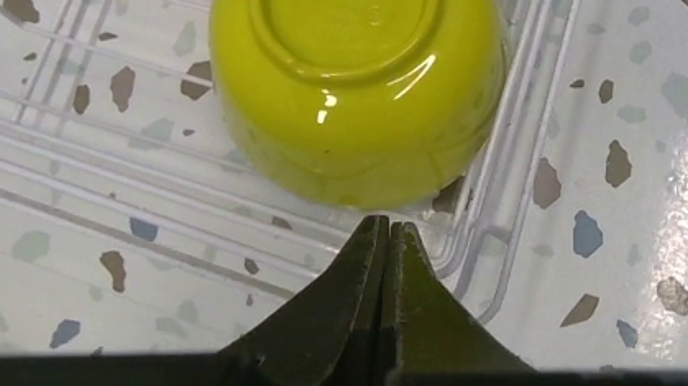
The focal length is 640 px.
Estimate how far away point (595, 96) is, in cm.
27.4
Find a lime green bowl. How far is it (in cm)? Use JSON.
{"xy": [355, 41], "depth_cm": 19.5}
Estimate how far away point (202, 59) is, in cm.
29.5
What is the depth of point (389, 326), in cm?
8.6
